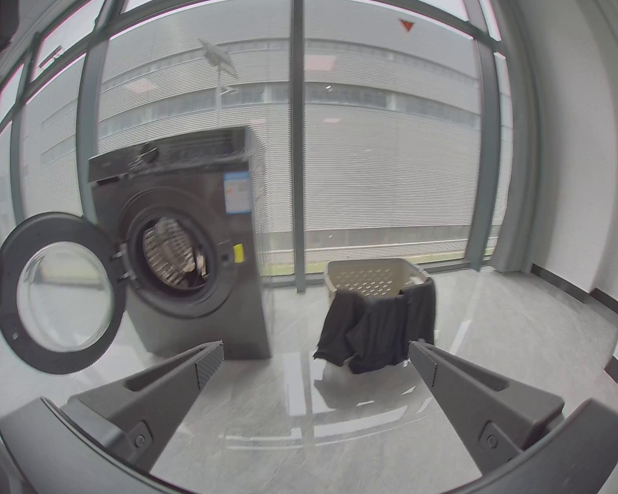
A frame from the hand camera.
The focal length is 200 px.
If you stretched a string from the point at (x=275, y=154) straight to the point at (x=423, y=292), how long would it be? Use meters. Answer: The point at (x=423, y=292) lies at a distance from the point at (x=275, y=154) of about 1.006 meters.
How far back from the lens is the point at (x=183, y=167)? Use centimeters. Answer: The camera is separated from the point at (x=183, y=167) by 46.1 centimeters.
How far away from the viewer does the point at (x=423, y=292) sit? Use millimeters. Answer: The estimated depth of the point at (x=423, y=292) from the camera is 595 millimeters.
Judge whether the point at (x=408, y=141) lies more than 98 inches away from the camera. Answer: nope
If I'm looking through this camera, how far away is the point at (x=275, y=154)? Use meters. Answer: In camera coordinates, the point at (x=275, y=154) has a depth of 1.064 meters.
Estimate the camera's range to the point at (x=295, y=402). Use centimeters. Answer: Along the camera's viewing axis, the point at (x=295, y=402) is 56.9 centimeters out.
